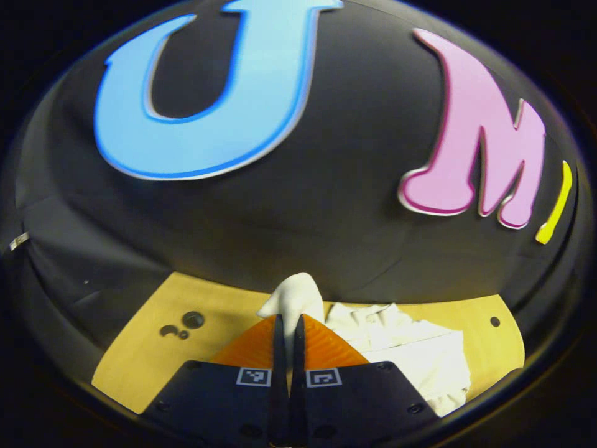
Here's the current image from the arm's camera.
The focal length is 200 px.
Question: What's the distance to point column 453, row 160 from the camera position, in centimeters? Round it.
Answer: Point column 453, row 160 sits about 17 centimeters away.

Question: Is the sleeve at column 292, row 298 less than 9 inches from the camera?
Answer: Yes.

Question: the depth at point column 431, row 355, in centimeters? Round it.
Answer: Roughly 27 centimeters from the viewpoint.

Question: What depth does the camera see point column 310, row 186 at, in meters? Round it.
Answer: Around 0.22 meters.

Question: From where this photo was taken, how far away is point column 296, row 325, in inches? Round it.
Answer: Maybe 5 inches.

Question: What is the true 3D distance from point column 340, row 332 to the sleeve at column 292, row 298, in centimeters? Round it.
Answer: About 33 centimeters apart.

